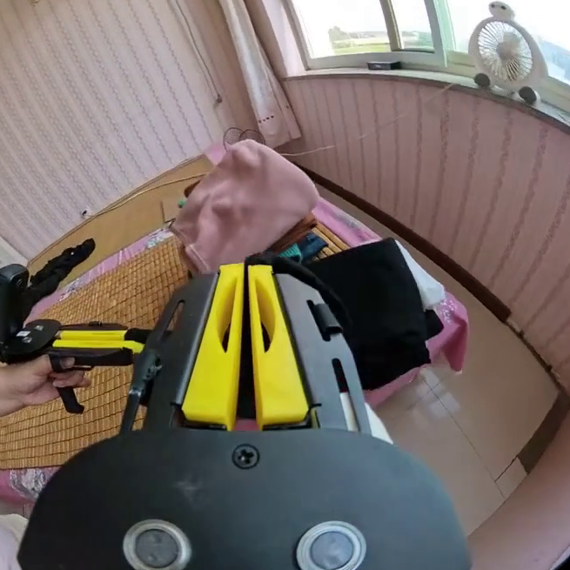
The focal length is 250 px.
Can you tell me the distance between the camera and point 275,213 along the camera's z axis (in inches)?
19.88

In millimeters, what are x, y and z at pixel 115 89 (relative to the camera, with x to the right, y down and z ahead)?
(-1182, -1430, 1128)

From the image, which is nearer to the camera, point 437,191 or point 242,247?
point 242,247

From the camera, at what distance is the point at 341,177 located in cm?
173.0

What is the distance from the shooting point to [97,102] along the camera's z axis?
111.3cm

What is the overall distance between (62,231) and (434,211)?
8.872 ft

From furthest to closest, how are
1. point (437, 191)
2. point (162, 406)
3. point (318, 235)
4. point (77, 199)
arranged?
point (77, 199)
point (437, 191)
point (318, 235)
point (162, 406)

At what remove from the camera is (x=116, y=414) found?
525 millimetres

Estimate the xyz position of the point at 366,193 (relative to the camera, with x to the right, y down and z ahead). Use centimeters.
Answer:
(57.9, -61.2, 158.7)

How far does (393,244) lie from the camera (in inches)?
18.18

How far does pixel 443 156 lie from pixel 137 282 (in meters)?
1.433

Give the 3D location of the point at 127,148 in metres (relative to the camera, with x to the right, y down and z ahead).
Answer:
(-1.196, -1.062, 1.450)

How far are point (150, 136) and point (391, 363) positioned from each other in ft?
6.834

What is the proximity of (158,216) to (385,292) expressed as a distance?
1.224m

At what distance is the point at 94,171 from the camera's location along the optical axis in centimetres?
139.8

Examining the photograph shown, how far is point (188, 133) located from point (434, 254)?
198.0cm

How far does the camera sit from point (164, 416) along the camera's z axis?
0.055 meters

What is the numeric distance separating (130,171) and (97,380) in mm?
1693

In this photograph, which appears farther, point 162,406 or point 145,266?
point 145,266

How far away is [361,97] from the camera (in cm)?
106.3

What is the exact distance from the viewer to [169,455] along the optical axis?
43 mm

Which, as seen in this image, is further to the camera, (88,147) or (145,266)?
(88,147)

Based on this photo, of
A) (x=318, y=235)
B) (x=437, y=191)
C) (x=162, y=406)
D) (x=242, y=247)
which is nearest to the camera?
(x=162, y=406)
